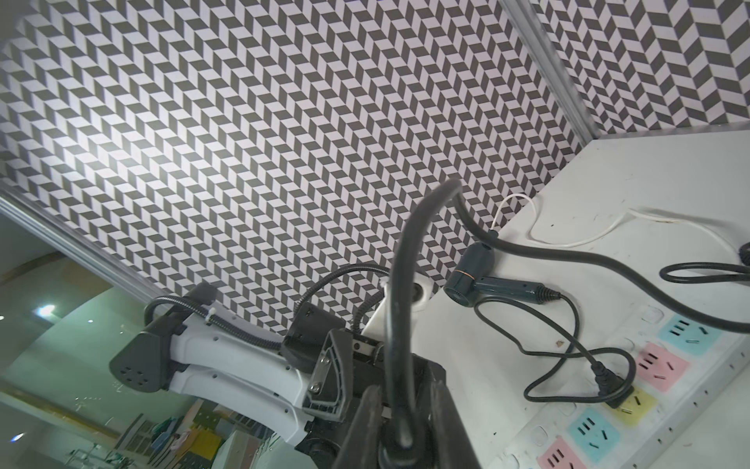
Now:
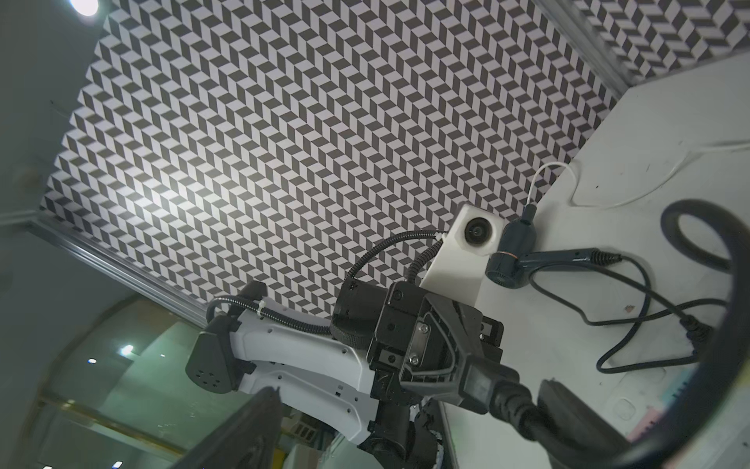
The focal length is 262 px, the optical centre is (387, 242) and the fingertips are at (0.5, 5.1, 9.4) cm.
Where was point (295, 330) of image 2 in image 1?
[243, 341]
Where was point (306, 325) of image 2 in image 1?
[255, 338]
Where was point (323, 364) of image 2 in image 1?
[264, 376]
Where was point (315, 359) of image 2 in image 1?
[257, 371]
